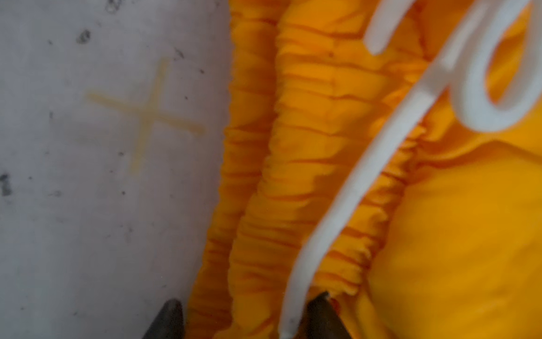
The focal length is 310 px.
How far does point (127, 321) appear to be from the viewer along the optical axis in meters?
0.096

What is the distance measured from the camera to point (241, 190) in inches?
3.72

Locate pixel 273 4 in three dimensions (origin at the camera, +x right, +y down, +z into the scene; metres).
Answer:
(0.000, -0.043, 0.084)

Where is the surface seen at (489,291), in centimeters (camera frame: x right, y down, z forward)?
(5.5, 2.9, 8.9)

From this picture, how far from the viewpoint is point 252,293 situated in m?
0.088

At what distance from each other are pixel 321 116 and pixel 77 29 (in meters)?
0.067

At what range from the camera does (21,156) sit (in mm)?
77

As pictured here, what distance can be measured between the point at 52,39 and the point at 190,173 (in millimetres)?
50

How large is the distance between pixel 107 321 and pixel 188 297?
2.4cm

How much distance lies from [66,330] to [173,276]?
0.104ft

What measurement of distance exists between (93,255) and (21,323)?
24 mm

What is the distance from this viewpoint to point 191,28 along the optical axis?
0.287 feet

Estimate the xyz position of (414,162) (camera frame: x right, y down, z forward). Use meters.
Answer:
(0.037, -0.002, 0.086)

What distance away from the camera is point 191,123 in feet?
0.304

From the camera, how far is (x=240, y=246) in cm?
8.7

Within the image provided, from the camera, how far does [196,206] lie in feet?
0.321

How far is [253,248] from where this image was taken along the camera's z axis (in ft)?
0.285

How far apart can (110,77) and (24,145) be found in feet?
0.090
